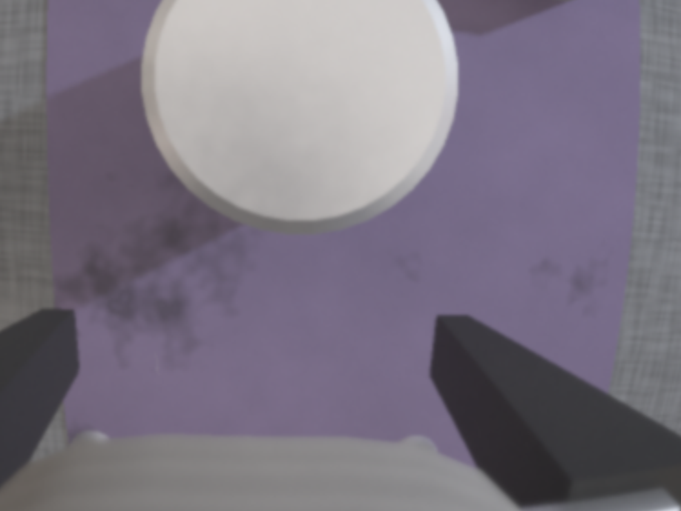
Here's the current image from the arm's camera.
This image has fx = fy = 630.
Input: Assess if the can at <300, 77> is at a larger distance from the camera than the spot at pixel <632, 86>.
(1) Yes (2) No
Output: 2
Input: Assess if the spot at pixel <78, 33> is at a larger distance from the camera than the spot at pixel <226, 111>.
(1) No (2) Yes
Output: 2
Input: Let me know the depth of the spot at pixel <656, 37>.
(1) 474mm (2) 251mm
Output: 2
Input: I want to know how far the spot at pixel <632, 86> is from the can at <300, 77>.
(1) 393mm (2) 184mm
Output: 2
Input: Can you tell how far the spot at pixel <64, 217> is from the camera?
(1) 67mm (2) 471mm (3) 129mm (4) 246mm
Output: 4
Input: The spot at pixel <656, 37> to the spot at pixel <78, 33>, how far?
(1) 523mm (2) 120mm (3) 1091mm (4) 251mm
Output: 4
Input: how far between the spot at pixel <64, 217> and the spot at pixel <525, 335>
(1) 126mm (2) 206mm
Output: 2
